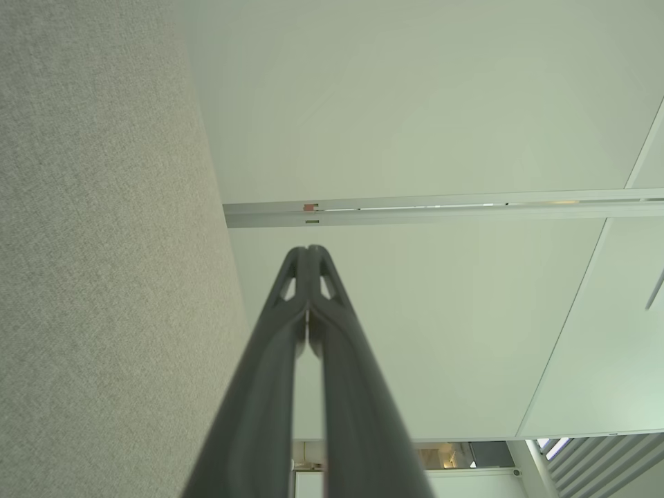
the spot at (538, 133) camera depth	70cm
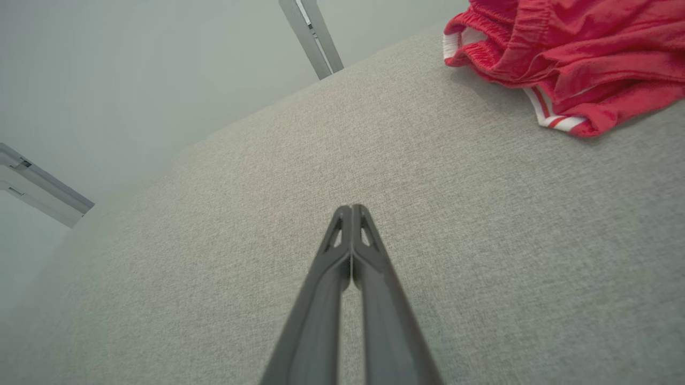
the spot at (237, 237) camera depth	23cm
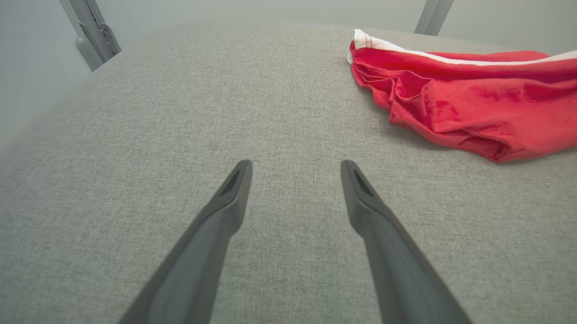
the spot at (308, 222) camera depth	14cm
